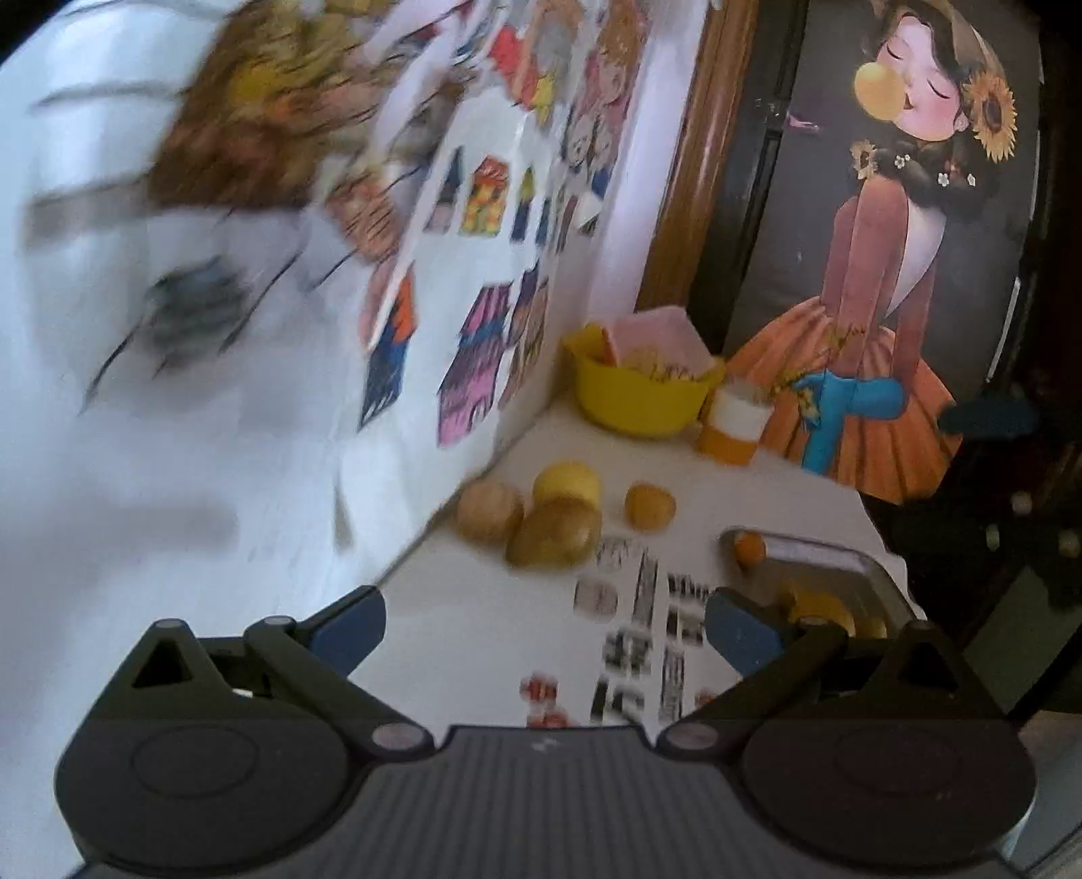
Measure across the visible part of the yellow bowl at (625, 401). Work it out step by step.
True span ≈ 16.7 cm
Opposite edges: (575, 369), (702, 404)
Apparent span = √((702 - 575)² + (404 - 369)²) = 132 px
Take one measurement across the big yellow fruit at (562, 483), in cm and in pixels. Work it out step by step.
True span ≈ 5.6 cm
Opposite edges: (534, 481), (601, 486)
Apparent span = √((601 - 534)² + (486 - 481)²) = 67 px
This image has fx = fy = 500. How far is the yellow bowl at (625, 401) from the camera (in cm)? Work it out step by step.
Distance = focal length × true span / apparent span = 500 × 16.7 / 132 = 63.3 cm
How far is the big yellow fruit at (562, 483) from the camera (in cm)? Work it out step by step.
Distance = focal length × true span / apparent span = 500 × 5.6 / 67 = 41.8 cm
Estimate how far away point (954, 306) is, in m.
0.721
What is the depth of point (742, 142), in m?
0.740
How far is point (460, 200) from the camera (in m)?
0.232
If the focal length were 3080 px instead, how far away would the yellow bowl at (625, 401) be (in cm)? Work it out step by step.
Distance = focal length × true span / apparent span = 3080 × 16.7 / 132 = 389.7 cm
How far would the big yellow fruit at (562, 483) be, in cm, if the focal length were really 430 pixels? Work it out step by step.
Distance = focal length × true span / apparent span = 430 × 5.6 / 67 = 35.9 cm
